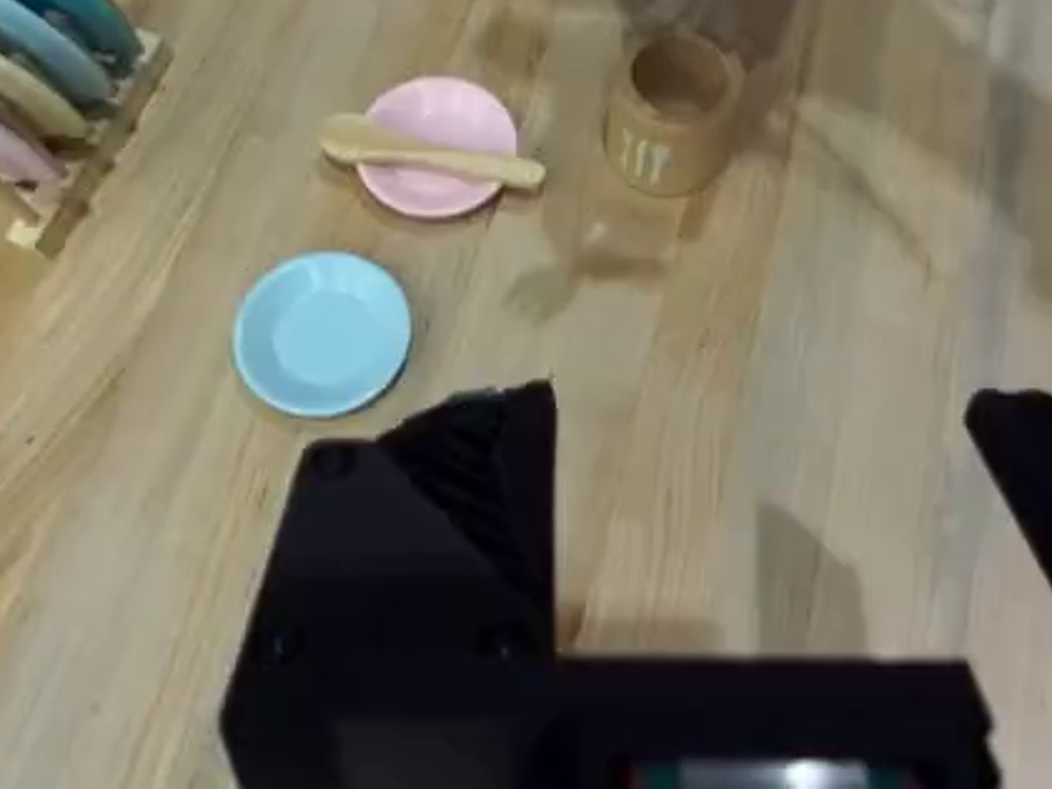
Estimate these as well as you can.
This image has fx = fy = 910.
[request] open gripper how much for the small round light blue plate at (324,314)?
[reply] 7.8 cm
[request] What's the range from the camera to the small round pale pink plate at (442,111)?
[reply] 45.7 cm
